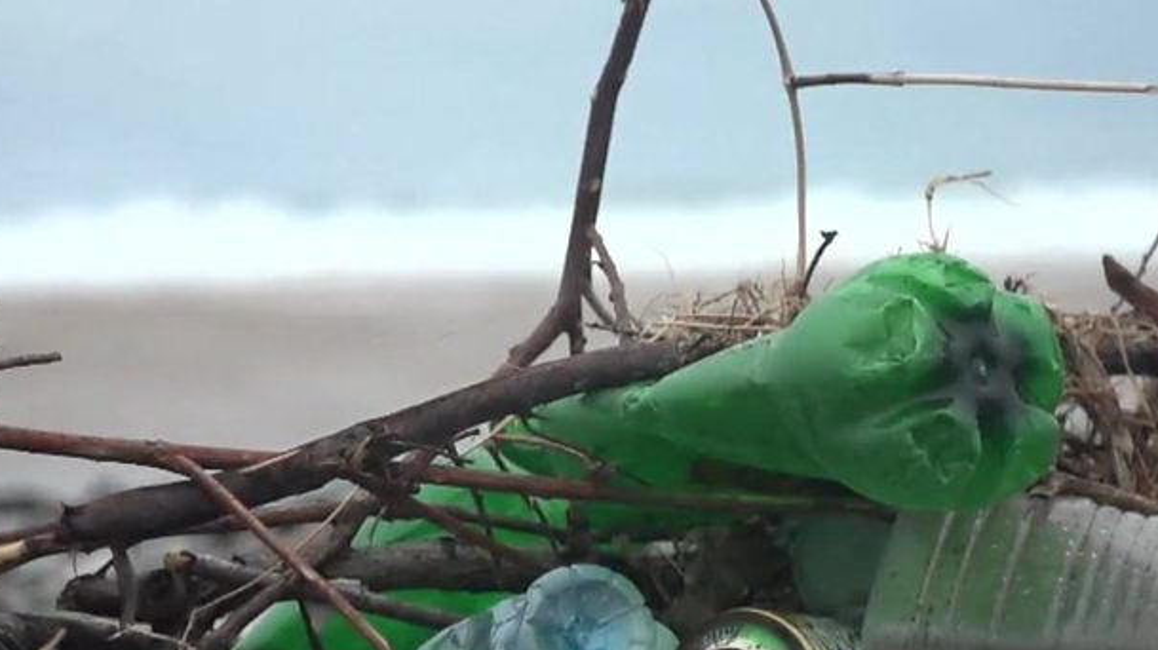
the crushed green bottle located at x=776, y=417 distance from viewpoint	116 cm
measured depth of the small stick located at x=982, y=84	126 cm
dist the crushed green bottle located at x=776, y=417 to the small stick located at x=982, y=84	18 cm
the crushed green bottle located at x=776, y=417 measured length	30 cm
